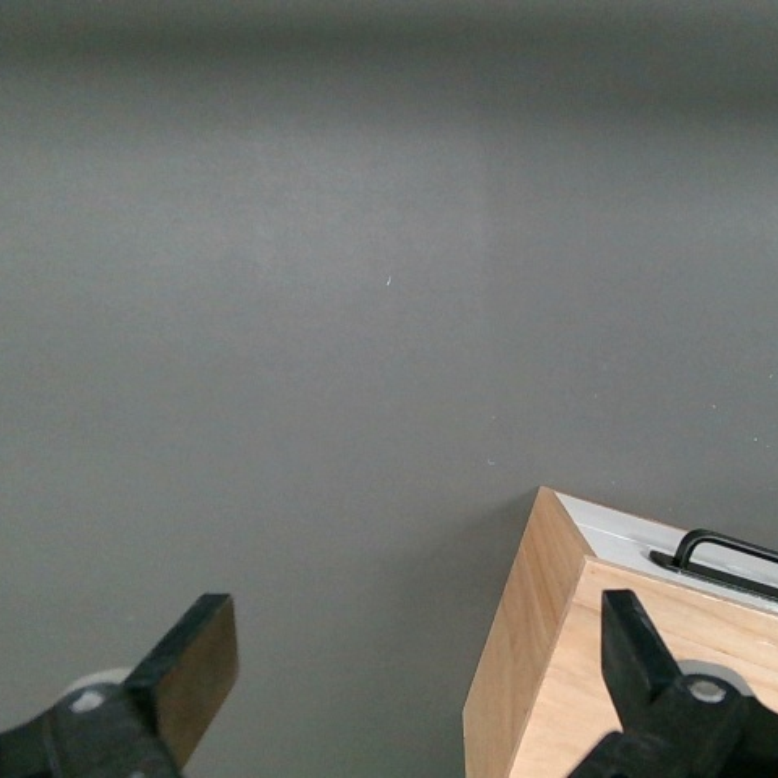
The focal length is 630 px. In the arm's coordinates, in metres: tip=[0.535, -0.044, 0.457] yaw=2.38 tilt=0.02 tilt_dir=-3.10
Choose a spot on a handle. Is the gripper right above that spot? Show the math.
Handle: at (694, 538)
Spot straight below the gripper: (443, 426)
Error right in the picture ≈ 0.190 m
Error up in the picture ≈ -0.070 m
Picture right, in the arm's axes = (cos(yaw), sin(yaw)) = (cos(2.38), sin(2.38)) = (-0.724, 0.690)
Picture up, in the arm's axes = (-sin(yaw), cos(yaw)) = (-0.690, -0.724)
Move = error right × picture right + error up × picture up = 0.190 × (-0.724, 0.690) + (-0.070) × (-0.690, -0.724) = (-0.089, 0.182) m
New position = tip + move = (0.535, -0.044) + (-0.089, 0.182) = (0.446, 0.138) m
Distance to move = √((-0.089)² + 0.182²) = 0.203 m
Lined up (within 0.02 m)? 0.203 ≥ 0.02, so no
